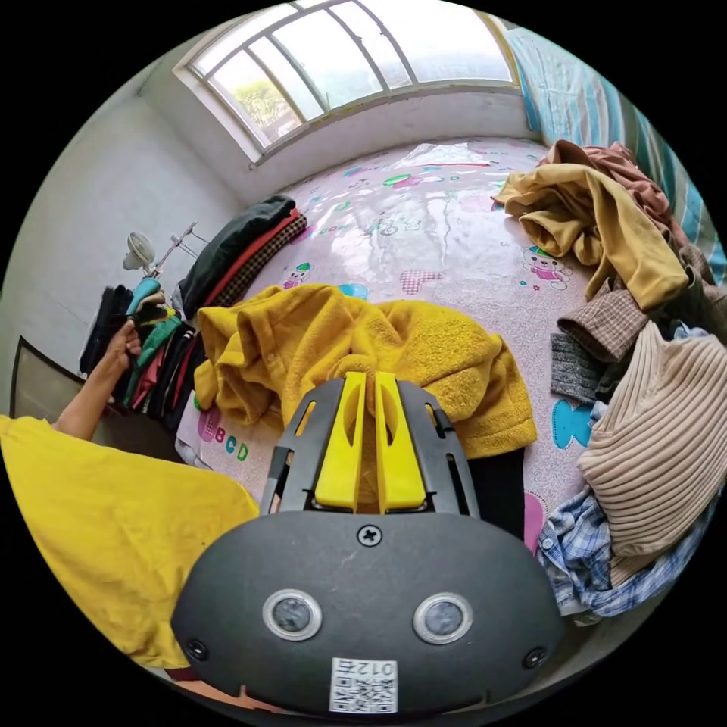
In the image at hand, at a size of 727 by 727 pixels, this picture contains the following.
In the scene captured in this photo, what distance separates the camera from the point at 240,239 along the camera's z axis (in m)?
0.620

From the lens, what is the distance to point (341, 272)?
0.534 meters

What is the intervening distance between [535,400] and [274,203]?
1019 mm

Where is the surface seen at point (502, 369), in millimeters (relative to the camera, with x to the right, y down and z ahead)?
(192, -1, 252)

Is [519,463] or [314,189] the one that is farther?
[314,189]

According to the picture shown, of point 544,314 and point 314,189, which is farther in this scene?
point 314,189

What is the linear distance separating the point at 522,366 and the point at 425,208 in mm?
567

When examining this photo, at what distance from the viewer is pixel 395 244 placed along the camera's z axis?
19.83 inches

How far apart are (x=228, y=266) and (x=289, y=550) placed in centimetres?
89.9

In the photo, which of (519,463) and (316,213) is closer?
(519,463)

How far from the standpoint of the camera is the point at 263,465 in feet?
1.192

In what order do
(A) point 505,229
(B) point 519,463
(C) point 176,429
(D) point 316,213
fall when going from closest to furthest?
(B) point 519,463 < (A) point 505,229 < (C) point 176,429 < (D) point 316,213

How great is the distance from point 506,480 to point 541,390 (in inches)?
5.60

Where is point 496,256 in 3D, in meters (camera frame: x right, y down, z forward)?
(0.294, -0.248, 0.369)

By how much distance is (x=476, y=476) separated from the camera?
9.27 inches

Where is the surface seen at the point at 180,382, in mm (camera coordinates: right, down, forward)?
(-688, 50, 621)

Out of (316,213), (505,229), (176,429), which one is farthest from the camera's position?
(316,213)

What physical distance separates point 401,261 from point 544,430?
451mm

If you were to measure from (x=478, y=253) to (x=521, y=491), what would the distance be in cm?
46.3

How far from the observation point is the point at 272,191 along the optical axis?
1.665 metres

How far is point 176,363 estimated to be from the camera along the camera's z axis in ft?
1.992

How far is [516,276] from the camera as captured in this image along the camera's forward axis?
0.334 m

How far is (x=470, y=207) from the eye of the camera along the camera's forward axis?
1.537 feet
